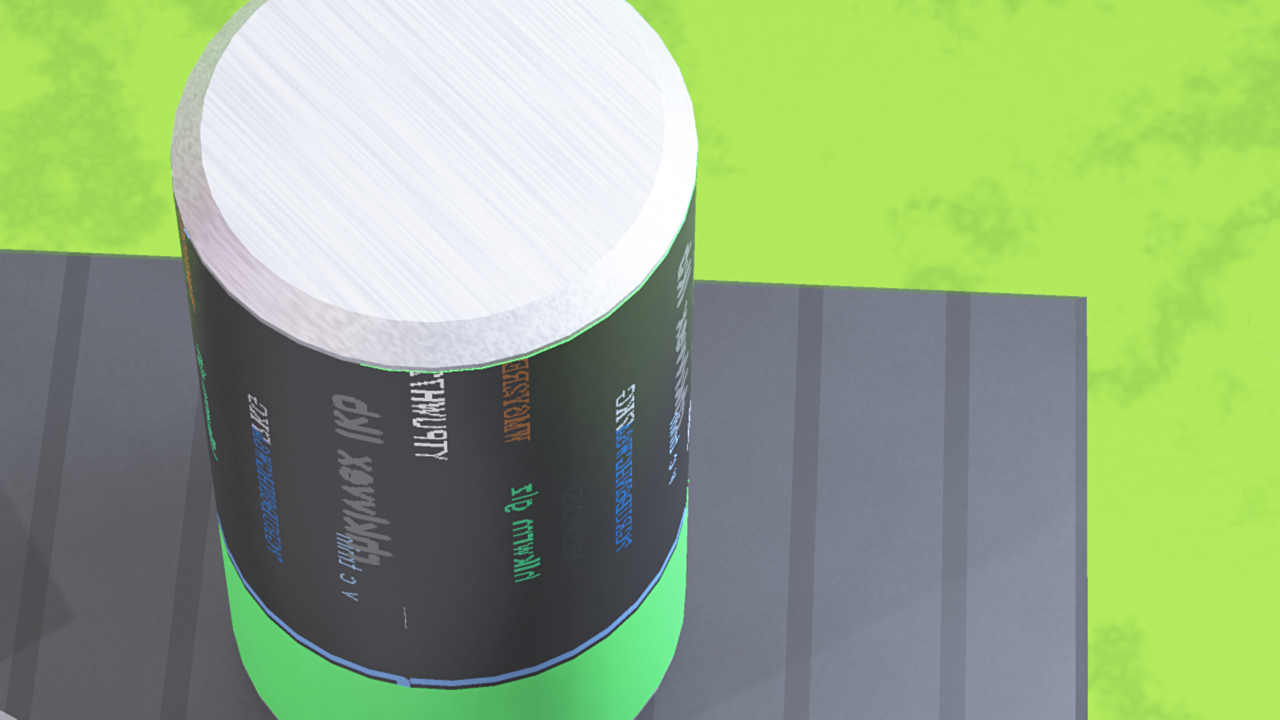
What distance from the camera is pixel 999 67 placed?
1.527 m

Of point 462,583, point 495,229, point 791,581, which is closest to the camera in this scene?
point 495,229

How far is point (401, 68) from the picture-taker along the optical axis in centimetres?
59.3

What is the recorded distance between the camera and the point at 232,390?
60.3 cm

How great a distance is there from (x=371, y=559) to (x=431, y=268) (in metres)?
0.055

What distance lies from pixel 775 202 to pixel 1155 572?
17.6 centimetres

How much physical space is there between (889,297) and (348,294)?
163 mm

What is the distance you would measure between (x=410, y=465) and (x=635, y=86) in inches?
2.18

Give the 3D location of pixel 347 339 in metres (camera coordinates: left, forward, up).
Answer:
(0.036, 0.575, 0.002)

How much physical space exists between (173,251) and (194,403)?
30.77 inches

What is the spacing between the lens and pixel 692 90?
1521mm

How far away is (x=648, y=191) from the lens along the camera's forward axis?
1.915 ft

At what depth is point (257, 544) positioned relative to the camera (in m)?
0.633

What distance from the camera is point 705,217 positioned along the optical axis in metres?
1.495

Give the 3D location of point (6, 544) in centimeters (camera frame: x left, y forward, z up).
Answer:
(9.4, 69.7, -2.7)

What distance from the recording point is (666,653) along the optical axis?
0.676 metres

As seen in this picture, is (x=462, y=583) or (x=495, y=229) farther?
(x=462, y=583)

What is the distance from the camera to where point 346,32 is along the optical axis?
59.6cm

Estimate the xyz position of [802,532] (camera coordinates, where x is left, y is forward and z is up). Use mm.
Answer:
(-24, 699, -26)

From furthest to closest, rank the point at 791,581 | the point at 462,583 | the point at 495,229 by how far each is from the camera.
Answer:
1. the point at 791,581
2. the point at 462,583
3. the point at 495,229

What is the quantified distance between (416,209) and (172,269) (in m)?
0.148

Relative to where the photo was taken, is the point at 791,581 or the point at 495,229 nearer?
the point at 495,229
